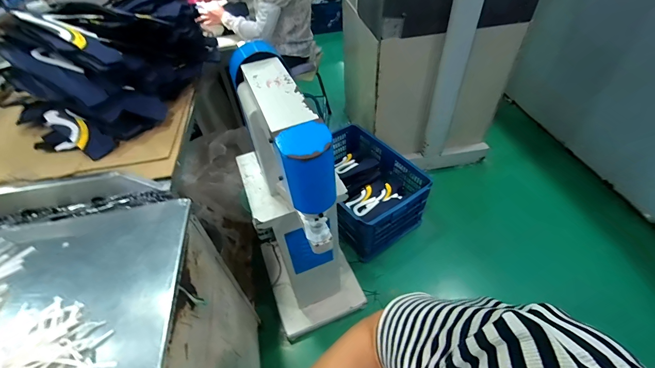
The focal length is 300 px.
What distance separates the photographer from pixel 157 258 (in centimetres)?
60.0

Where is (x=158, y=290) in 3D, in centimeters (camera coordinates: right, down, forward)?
(-31.2, 19.6, 55.5)

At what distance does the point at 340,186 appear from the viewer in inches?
33.05

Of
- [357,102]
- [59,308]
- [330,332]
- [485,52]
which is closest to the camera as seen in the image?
[59,308]

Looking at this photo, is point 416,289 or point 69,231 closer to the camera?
point 69,231

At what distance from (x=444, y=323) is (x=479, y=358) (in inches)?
1.98

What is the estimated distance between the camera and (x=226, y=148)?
5.306 ft

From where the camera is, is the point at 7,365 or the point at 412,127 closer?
the point at 7,365

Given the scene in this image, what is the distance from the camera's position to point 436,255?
147.8 centimetres

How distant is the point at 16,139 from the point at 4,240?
0.350 metres

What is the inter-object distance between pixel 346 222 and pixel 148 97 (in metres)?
0.856

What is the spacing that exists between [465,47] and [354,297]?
45.89 inches

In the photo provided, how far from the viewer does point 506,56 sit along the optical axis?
1.375 m

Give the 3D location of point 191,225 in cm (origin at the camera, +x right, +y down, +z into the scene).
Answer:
(-31.8, 9.7, 70.4)

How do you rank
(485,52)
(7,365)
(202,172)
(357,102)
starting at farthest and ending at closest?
(357,102) > (202,172) > (485,52) > (7,365)

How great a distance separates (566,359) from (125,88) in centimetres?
98.3

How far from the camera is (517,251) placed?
1945 millimetres

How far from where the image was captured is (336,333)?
3.924 feet

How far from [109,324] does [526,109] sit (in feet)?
8.117

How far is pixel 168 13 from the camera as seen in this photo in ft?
3.199

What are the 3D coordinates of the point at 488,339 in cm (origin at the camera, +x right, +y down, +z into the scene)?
(10.4, 10.1, 19.6)

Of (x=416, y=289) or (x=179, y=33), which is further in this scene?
(x=416, y=289)

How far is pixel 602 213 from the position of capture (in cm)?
164.1
